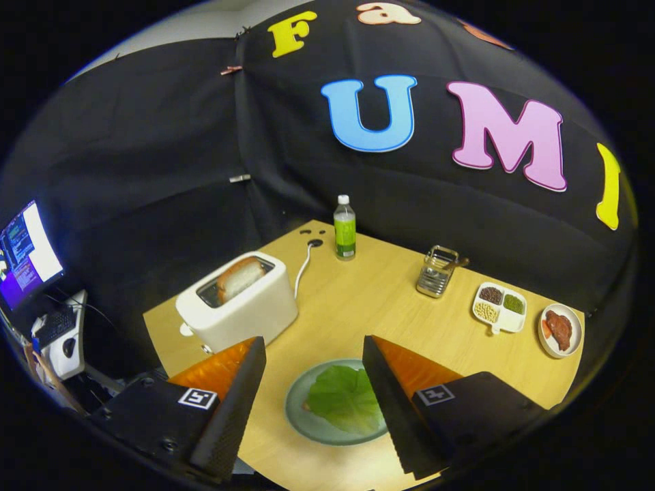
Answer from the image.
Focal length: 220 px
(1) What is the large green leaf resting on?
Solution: The leaf is resting on a grey-green plate.
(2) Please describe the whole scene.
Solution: A gripper with two dark fingers reaches over a light wooden table in front of black curtains with large colourful letters on them. On the table are a white toaster, a bottle with a green label, a plate with a green leaf, a metal object and some small dishes of food. Part of a computer screen is visible at the left edge.
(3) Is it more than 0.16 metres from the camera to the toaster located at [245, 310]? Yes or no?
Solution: yes
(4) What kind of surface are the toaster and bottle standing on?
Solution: A light wooden table
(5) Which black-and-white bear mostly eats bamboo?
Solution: The giant panda
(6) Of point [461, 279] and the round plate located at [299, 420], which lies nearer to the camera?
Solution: the round plate located at [299, 420]
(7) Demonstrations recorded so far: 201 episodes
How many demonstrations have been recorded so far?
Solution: So far, 201 episodes have been recorded.
